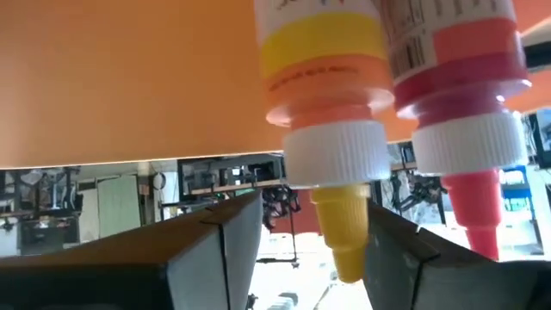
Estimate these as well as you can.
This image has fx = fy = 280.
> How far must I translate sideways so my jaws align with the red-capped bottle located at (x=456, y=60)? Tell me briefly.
Approximately 3.8 centimeters right.
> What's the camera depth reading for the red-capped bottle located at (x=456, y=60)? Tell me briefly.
Somewhere near 7.6 centimeters.
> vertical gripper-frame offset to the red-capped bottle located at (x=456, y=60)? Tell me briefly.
5.4 centimeters up in the tool frame.
